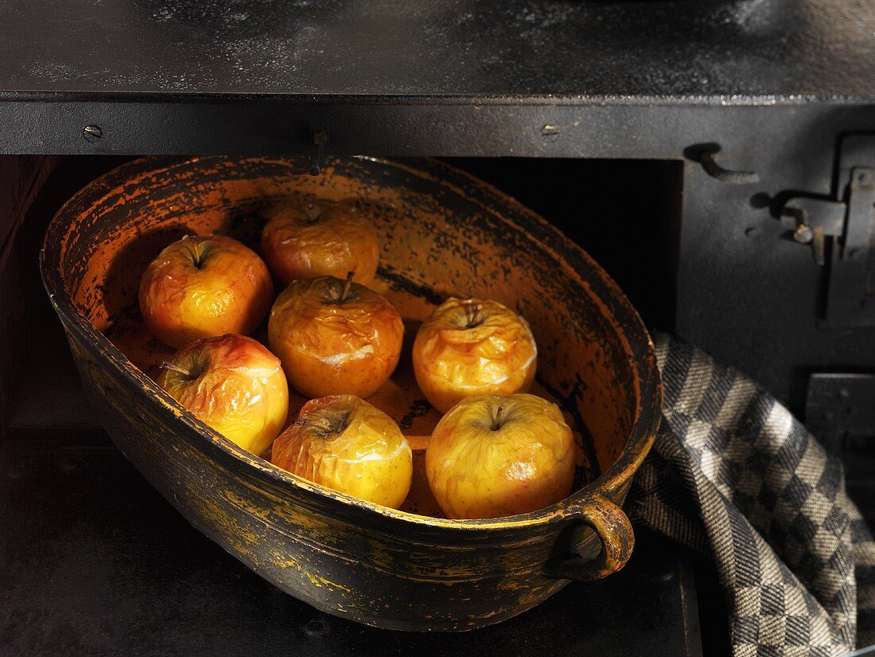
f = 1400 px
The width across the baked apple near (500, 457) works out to 78 mm.
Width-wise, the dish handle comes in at 40 mm.
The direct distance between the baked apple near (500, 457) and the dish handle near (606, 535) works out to 80 mm.
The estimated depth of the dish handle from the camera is 661 mm.
